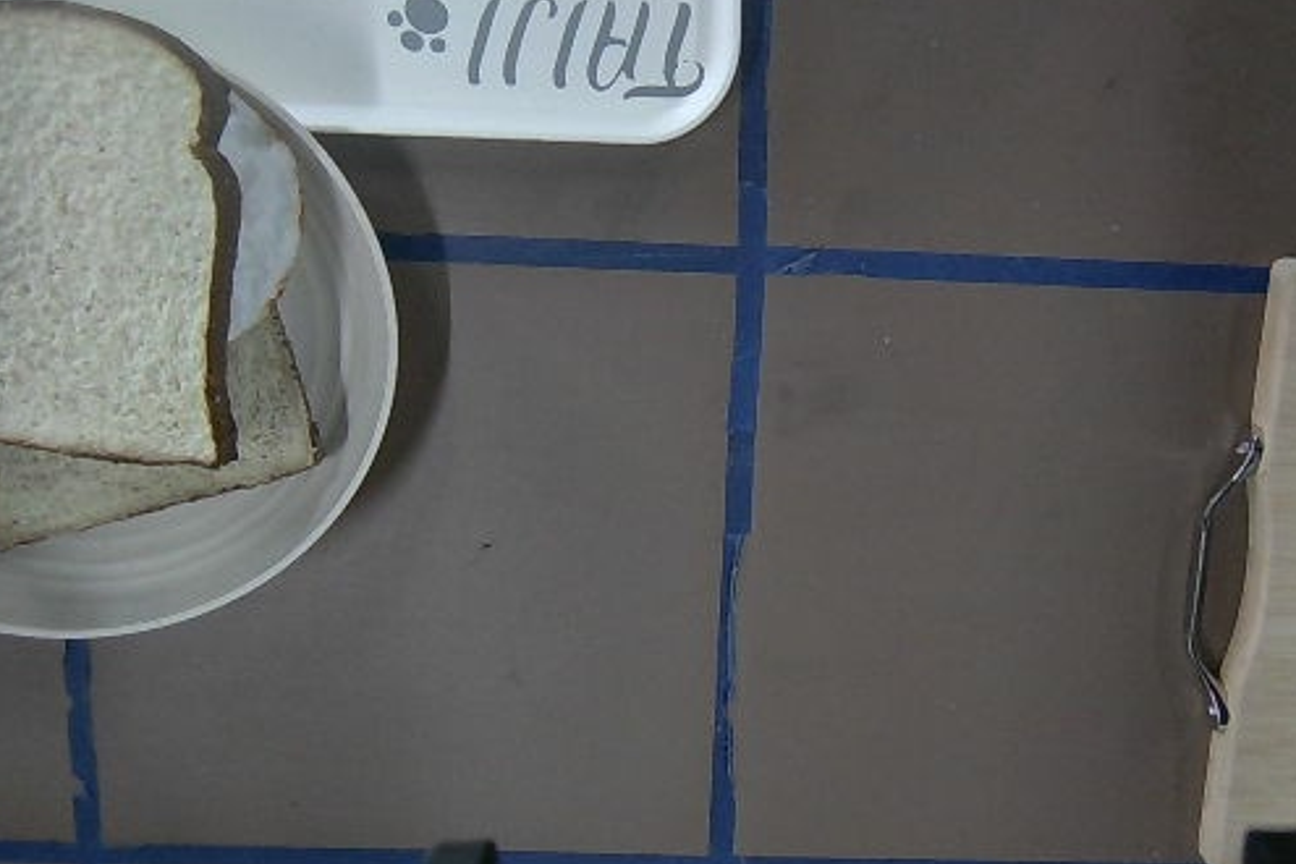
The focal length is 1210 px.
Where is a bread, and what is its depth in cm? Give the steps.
Location: (82, 189)
Opposite edges: (85, 9), (85, 454)
Apparent size = 454 - 9 = 445 px
Physical size: about 12.3 cm
Depth = focal length * physical size / apparent size = 1210 * 12.3 / 445 = 33.4 cm
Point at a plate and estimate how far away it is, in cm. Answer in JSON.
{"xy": [171, 566], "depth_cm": 43.3}
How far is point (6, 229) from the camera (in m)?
0.329
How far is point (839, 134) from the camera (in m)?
0.428
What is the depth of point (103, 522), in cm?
41.9
